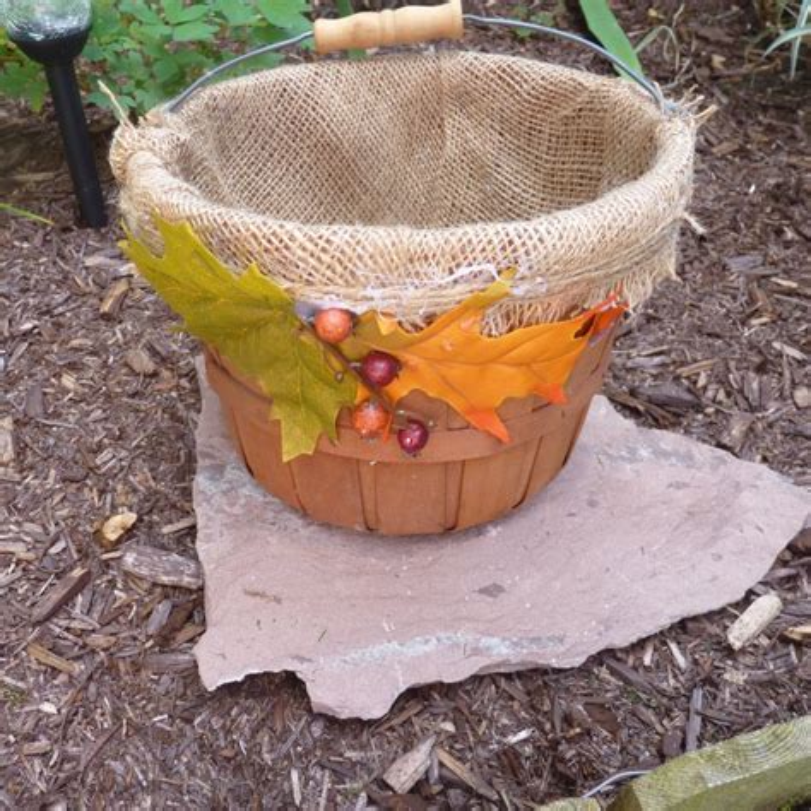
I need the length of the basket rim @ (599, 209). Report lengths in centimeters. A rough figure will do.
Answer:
Roughly 26 centimeters.
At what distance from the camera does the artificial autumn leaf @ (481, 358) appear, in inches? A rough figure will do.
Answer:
Roughly 26 inches.
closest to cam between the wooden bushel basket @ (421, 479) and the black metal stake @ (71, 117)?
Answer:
The wooden bushel basket.
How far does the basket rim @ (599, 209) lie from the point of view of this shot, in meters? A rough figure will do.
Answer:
Roughly 0.66 meters.
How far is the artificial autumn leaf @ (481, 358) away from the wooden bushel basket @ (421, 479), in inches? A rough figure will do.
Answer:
Roughly 4 inches.
